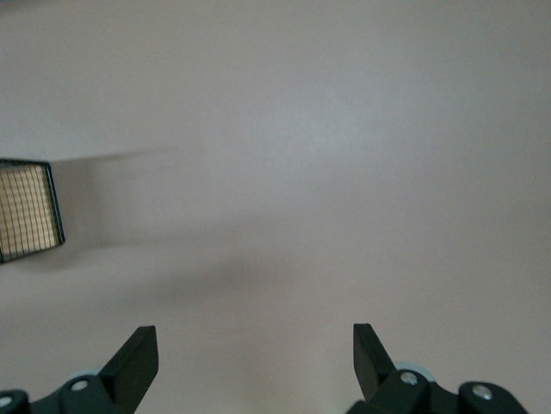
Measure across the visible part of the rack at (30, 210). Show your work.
Actual span ~ 17.1 cm
Opposite edges: (32, 160), (32, 254)
Span in pixels = 254 - 160 = 94 px
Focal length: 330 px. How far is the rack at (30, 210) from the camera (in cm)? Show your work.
Distance from the camera = focal length * actual span / span in pixels = 330 * 17.1 / 94 = 60.0 cm
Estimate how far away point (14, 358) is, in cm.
66.4
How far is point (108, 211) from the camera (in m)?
0.631
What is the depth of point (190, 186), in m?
0.625
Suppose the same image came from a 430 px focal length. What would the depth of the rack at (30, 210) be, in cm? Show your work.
Distance from the camera = focal length * actual span / span in pixels = 430 * 17.1 / 94 = 78.2 cm
